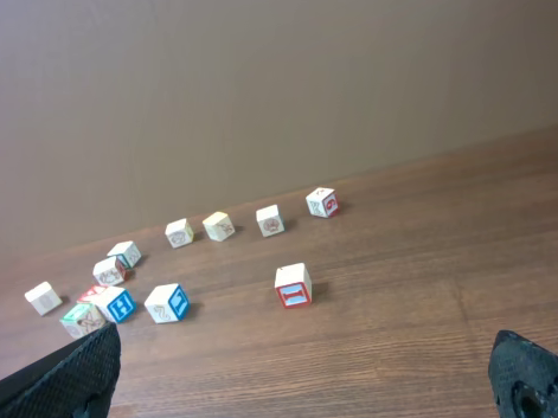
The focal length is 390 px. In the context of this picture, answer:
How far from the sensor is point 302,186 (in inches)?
25.02

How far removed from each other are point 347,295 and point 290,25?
1.218 feet

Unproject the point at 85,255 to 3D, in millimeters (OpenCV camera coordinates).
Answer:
(-333, 80, 688)

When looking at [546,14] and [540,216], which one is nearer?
[540,216]

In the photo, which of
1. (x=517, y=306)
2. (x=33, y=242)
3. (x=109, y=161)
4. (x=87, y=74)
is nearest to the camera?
(x=517, y=306)

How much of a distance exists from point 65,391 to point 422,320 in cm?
29.3

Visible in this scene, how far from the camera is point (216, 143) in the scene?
619 mm

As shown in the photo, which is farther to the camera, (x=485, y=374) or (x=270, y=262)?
(x=270, y=262)

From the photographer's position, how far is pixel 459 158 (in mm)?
541

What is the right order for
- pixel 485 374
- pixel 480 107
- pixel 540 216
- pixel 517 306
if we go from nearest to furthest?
pixel 485 374
pixel 517 306
pixel 540 216
pixel 480 107

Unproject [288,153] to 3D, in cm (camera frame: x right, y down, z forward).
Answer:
(1.6, -8.8, 61.1)

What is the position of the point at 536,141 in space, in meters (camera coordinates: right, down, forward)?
(0.360, -0.094, 0.510)

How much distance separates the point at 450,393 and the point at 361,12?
462 millimetres

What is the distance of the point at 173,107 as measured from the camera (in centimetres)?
59.9

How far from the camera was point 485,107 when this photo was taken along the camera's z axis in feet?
1.76

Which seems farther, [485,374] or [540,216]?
[540,216]

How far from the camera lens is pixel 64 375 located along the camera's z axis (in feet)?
0.25

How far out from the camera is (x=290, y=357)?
1.083ft

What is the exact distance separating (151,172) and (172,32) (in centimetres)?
22.7

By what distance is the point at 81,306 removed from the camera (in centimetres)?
47.1

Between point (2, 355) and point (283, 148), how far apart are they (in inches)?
18.00

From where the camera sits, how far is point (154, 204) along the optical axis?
0.69 m

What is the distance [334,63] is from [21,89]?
481mm
